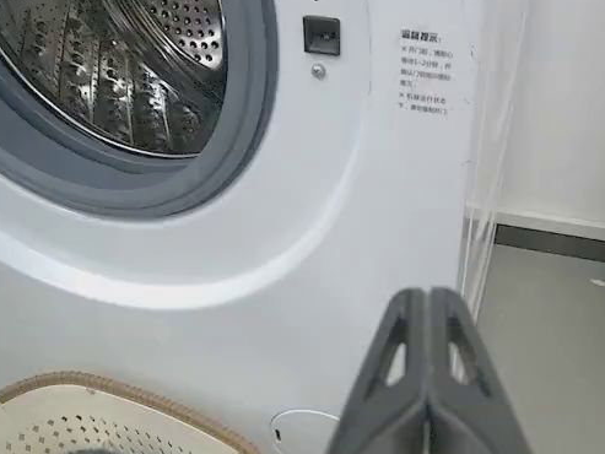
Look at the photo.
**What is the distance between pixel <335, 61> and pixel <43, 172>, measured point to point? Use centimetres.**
~29.2 centimetres

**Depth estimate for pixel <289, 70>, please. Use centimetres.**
~40.2 centimetres

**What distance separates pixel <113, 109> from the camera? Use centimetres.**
~64.8 centimetres

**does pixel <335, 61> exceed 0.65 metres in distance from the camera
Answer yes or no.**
no

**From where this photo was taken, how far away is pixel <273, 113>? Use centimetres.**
~42.6 centimetres

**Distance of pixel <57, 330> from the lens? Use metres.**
~0.637 metres

